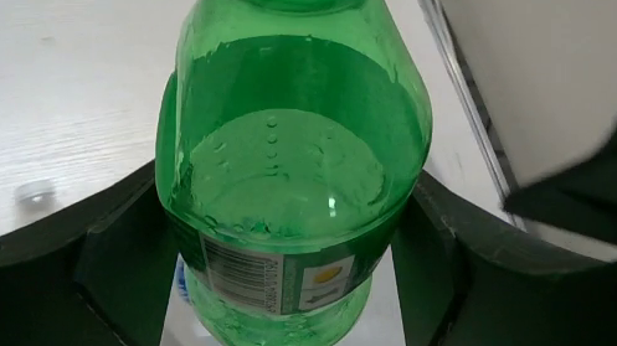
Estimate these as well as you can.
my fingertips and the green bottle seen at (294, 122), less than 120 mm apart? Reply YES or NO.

YES

